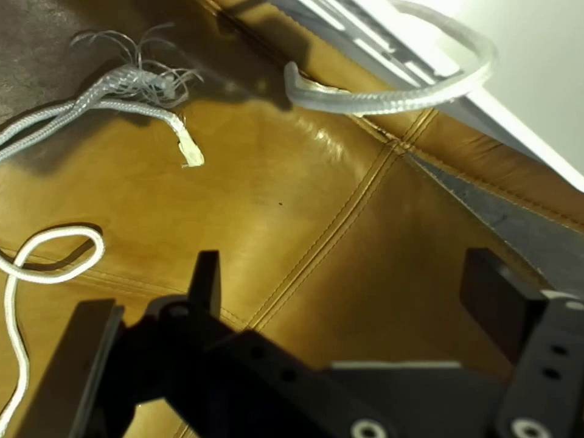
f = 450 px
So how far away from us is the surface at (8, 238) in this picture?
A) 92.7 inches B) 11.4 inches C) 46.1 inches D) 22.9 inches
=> B
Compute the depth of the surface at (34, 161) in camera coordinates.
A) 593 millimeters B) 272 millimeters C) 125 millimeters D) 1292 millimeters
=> B
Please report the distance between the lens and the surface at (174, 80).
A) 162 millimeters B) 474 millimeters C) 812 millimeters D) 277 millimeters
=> D
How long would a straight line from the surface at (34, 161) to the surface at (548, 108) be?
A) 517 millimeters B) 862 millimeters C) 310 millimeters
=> C
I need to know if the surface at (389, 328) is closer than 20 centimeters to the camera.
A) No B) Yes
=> A
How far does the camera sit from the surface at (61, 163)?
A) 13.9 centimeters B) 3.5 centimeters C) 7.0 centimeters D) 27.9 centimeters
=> D
